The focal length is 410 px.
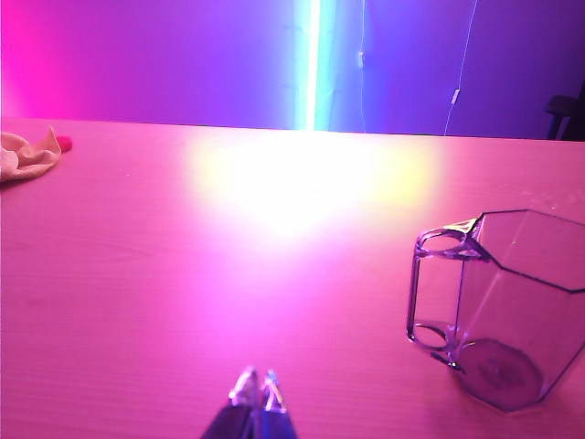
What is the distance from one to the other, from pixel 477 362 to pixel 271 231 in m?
0.242

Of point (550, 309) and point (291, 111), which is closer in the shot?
point (550, 309)

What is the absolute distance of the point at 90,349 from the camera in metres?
0.294

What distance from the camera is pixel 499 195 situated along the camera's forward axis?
0.518 metres

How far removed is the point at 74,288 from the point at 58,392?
0.355 feet

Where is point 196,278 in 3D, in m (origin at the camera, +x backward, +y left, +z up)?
(-0.365, 0.091, -0.051)

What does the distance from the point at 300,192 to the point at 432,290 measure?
219mm

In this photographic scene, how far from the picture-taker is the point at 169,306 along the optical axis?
1.094ft

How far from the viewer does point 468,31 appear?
157.6 centimetres

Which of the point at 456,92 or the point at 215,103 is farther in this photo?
the point at 215,103

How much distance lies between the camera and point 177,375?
10.86 inches

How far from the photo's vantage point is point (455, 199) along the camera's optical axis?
0.506m

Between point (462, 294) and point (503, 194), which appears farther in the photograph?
point (503, 194)

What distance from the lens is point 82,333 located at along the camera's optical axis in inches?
12.10

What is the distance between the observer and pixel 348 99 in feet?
5.656

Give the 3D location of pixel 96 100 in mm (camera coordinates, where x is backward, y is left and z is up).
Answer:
(-1809, 884, 522)

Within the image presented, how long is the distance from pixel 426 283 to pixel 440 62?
149.8cm

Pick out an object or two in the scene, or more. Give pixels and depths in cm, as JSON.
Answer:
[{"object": "crumpled cloth", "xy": [28, 154], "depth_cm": 57.3}]
